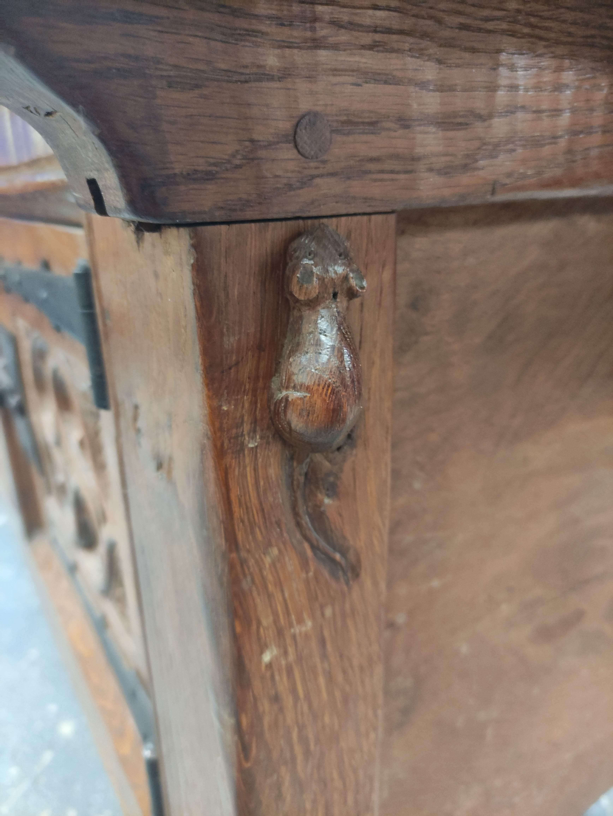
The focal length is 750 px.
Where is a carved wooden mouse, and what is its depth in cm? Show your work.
Location: (317, 368)
Edges: (317, 552), (320, 224)
Apparent size = sqrt((320 - 317)^2 + (552 - 224)^2) = 328 px
Real size ≈ 7.7 cm
Depth = focal length * real size / apparent size = 750 * 7.7 / 328 = 17.6 cm
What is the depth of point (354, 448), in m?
0.205
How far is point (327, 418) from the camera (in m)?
0.177
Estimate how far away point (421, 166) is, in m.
0.180
